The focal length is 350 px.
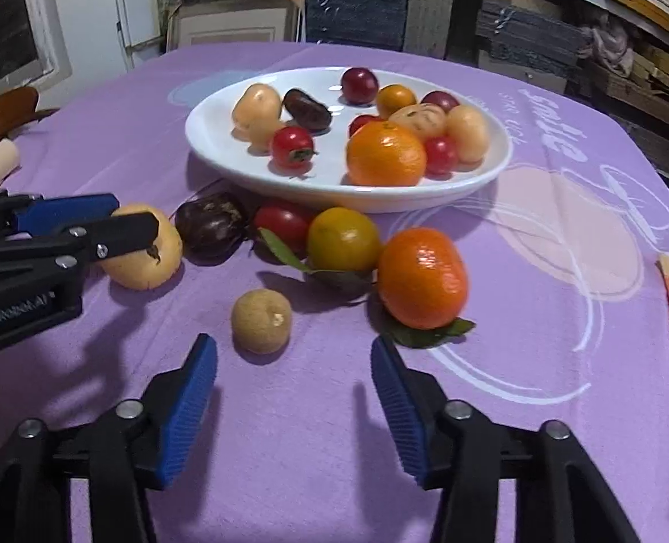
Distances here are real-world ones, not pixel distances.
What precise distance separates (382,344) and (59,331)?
0.569ft

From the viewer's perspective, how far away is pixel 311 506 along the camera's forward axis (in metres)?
0.113

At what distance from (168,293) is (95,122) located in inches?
13.79

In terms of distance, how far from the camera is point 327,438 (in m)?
0.132

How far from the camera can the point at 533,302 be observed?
0.182 metres

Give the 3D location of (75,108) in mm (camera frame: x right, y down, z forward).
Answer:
(-409, -261, 403)

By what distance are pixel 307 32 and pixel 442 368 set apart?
1437 millimetres

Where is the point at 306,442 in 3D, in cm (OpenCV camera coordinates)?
(-1.0, 6.9, 13.0)

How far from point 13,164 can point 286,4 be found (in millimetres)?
1182

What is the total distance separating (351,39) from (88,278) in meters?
1.350

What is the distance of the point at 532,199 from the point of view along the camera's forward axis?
25.1 cm

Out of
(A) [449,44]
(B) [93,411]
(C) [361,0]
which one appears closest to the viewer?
(B) [93,411]

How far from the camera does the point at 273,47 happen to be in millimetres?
566

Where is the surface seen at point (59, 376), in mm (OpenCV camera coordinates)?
(-138, 57, 133)

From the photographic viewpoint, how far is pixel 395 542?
10.3 cm

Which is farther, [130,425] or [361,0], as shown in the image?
[361,0]

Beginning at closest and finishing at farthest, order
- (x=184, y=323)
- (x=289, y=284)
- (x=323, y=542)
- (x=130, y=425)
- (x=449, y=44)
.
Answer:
(x=130, y=425), (x=323, y=542), (x=184, y=323), (x=289, y=284), (x=449, y=44)

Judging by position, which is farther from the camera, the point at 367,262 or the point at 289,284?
the point at 289,284

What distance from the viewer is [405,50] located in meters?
1.133

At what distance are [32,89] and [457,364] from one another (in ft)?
3.884

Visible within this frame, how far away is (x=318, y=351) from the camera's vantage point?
0.523 feet

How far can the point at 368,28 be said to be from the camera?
1.100 meters

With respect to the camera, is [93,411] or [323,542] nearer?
[323,542]
